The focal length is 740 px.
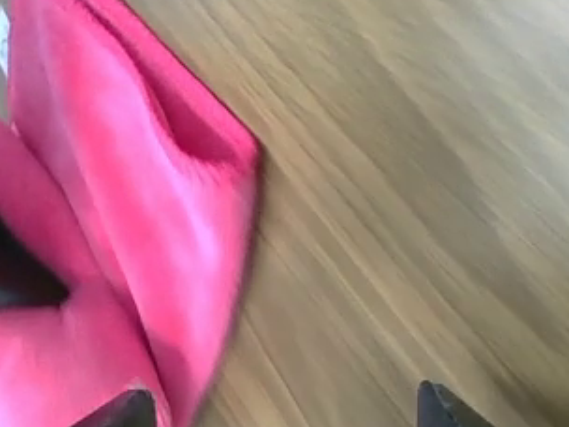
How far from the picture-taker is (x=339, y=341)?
0.18 meters

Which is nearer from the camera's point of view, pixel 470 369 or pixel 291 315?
pixel 470 369

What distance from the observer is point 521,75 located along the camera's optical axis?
133mm

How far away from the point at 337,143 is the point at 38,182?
14.2cm

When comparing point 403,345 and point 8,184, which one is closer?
point 403,345

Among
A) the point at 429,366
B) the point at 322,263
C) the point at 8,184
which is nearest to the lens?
the point at 429,366

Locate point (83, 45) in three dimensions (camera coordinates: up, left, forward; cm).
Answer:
(5.0, 6.1, 23.6)

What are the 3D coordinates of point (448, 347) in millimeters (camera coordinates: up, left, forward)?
(-29, -36, 158)

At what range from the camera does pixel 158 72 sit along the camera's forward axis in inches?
8.53

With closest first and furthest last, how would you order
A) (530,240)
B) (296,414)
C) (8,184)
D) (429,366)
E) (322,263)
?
(530,240) < (429,366) < (322,263) < (296,414) < (8,184)

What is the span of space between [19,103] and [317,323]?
155 mm

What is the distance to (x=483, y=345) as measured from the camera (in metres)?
0.15

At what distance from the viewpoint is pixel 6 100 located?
319 mm

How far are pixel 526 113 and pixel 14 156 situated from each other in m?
0.20

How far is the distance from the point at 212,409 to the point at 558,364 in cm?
13.6

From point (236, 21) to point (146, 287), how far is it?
0.288ft

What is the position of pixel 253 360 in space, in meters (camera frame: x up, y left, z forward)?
(-0.044, 0.009, 0.218)

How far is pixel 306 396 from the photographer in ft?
0.66

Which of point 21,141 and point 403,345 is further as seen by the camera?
point 21,141

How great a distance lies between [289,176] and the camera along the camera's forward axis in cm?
18.7

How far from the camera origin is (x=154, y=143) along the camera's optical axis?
21.4cm

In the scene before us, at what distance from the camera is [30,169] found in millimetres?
275

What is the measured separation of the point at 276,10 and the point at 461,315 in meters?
0.08
